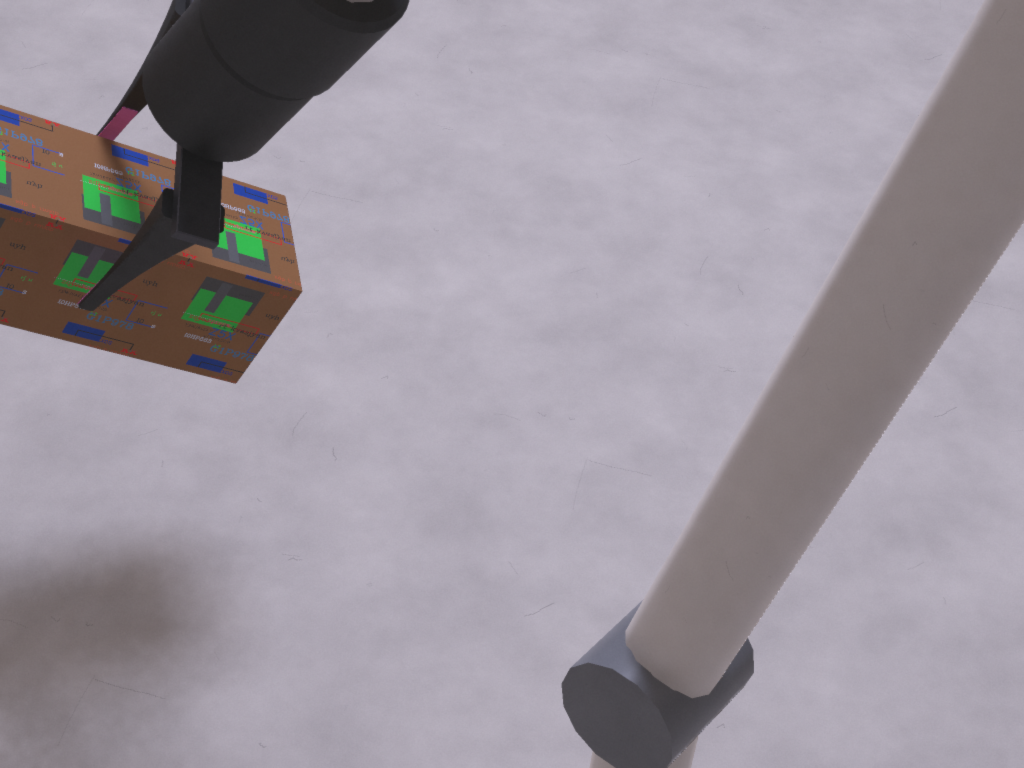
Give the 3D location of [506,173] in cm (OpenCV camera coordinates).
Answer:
(-0.4, -15.7, 134.8)

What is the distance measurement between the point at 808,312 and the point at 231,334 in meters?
0.384

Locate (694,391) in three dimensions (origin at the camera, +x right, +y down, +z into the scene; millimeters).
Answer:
(118, 5, 1175)

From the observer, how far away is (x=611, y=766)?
30.25 inches

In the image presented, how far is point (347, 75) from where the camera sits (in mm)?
1434

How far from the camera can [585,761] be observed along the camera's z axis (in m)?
0.941

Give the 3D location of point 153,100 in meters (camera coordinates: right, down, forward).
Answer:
(-0.148, -0.117, 0.750)

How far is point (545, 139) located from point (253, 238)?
53.2 cm

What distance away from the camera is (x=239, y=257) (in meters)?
0.875

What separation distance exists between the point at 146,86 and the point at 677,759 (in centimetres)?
35.8

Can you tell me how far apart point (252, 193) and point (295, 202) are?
385 millimetres

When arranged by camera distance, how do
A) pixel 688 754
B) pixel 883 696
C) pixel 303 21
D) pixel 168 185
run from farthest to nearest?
pixel 883 696 > pixel 168 185 > pixel 688 754 > pixel 303 21

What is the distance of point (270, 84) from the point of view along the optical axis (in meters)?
0.711

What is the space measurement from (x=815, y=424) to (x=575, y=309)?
2.087 ft

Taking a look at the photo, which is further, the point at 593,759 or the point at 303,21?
the point at 593,759

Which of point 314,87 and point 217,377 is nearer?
point 314,87

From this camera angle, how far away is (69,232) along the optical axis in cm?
82.6

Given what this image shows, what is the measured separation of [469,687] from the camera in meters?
0.972

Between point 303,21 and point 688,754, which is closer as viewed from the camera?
point 303,21

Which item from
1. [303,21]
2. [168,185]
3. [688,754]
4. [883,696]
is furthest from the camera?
[883,696]

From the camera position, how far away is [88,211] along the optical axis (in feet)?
2.741

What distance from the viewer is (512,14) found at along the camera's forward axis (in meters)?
1.530
